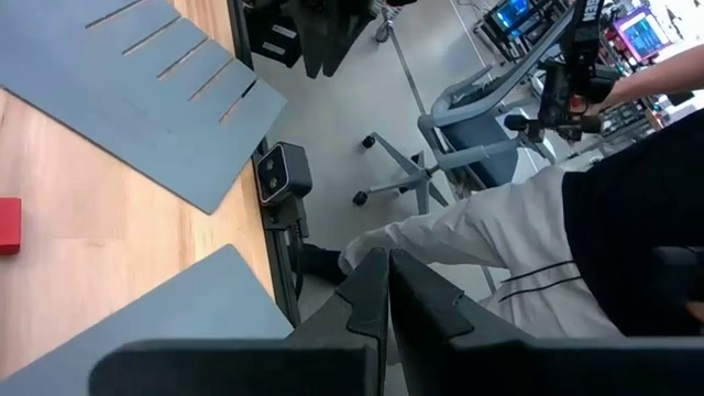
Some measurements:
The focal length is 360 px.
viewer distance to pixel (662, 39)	368.1 cm
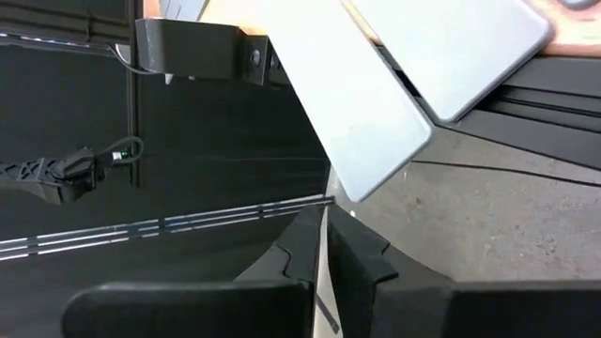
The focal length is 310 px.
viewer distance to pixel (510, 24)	7.9 cm
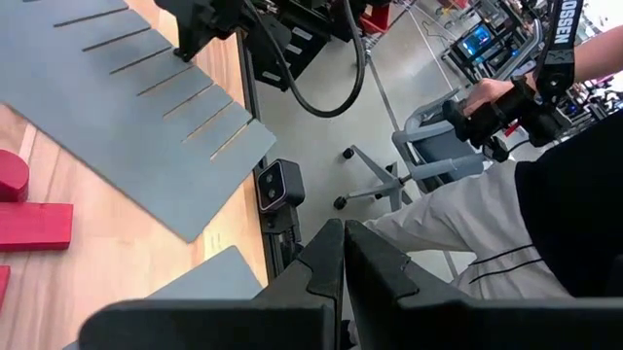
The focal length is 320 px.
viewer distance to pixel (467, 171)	136.6 cm
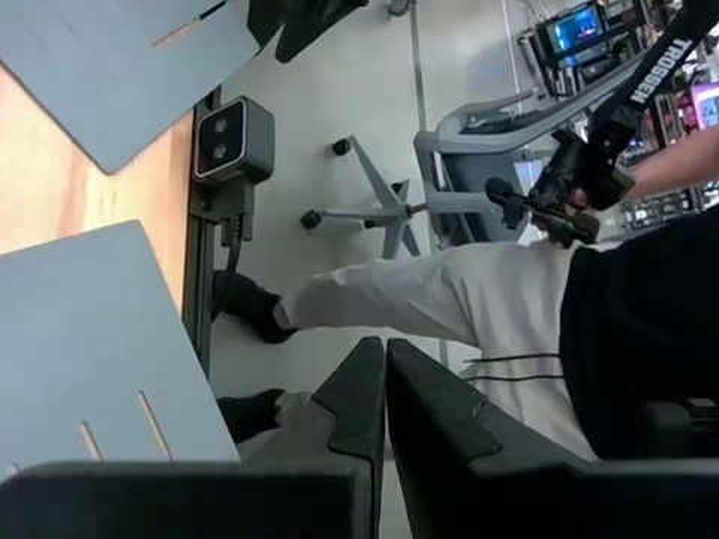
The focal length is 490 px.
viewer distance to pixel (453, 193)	142.3 cm
